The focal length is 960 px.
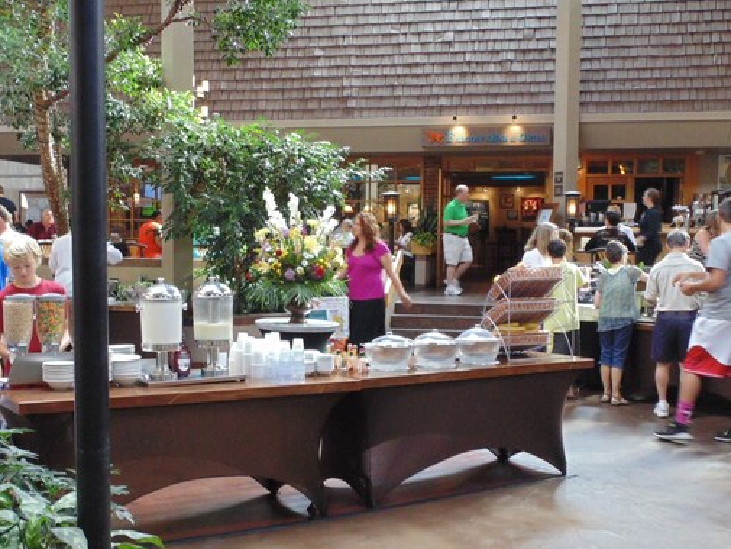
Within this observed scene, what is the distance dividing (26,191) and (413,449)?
1721cm

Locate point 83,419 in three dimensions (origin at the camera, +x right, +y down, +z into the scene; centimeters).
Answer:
(-75, 38, 250)

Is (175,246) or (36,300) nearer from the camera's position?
(36,300)

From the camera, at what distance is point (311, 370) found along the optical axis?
15.3 feet

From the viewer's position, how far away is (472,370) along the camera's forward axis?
5.04 meters

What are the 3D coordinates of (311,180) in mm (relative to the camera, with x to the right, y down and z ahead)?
(-588, -1017, 10500)

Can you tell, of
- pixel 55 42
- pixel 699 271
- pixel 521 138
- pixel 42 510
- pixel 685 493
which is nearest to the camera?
pixel 42 510

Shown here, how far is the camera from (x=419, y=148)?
15.0 meters

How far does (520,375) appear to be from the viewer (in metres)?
5.34

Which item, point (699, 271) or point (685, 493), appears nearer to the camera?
point (685, 493)

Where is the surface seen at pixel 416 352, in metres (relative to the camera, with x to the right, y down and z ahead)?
(0.26, 0.41, 5.07)

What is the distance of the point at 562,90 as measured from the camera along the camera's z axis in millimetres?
14314

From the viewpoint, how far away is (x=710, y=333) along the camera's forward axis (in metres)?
6.40

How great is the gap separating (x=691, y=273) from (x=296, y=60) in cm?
971

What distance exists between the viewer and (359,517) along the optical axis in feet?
15.3

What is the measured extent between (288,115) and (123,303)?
6.01 m

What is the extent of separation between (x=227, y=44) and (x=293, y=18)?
70 cm

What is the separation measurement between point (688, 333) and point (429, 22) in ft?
29.9

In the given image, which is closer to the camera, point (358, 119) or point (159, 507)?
point (159, 507)

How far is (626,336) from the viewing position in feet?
26.5

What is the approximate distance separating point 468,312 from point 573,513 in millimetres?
6746

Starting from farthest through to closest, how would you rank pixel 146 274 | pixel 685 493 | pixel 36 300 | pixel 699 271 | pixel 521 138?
pixel 521 138 > pixel 146 274 > pixel 699 271 > pixel 685 493 > pixel 36 300

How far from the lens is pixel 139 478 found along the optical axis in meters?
4.04
